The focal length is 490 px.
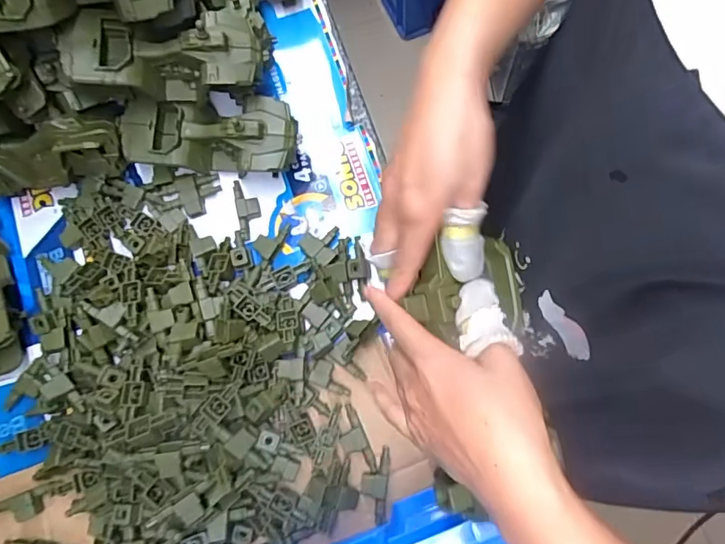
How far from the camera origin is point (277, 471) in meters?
0.479

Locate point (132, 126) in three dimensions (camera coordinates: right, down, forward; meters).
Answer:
(-0.233, -0.148, 0.510)

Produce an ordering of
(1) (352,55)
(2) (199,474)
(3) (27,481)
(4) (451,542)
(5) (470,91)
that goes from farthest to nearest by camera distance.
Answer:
(1) (352,55) → (3) (27,481) → (2) (199,474) → (4) (451,542) → (5) (470,91)

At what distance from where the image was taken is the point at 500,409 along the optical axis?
0.791ft

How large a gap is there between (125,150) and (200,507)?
354 mm

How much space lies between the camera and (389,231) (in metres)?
0.307

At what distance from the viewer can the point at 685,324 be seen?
0.177 metres

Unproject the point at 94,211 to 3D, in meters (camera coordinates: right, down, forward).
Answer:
(-0.289, -0.065, 0.543)

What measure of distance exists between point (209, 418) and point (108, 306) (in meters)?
0.156

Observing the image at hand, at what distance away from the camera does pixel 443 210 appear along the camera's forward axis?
0.279m

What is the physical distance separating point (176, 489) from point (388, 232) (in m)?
0.331

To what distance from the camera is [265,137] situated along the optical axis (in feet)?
1.636

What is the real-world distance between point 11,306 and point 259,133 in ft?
1.036

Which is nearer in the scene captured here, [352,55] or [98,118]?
[98,118]

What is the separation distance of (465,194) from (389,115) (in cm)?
112.0

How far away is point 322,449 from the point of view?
1.572 ft

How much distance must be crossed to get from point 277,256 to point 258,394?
149 millimetres

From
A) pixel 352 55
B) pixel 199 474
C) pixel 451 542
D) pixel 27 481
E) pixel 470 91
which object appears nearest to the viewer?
pixel 470 91

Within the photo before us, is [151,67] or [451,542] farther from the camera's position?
[151,67]

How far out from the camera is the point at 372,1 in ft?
4.725

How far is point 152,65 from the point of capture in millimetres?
481

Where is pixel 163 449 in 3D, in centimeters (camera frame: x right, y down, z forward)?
(-17.7, 15.8, 44.6)

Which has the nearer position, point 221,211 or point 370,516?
point 370,516
